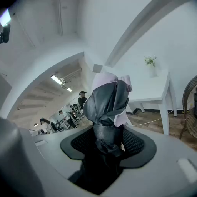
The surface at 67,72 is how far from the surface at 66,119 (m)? 2.94 meters.
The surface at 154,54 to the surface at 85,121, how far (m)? 4.32 meters.
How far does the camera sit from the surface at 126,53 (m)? 0.76 meters.
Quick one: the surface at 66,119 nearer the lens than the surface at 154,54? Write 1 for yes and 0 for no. 0
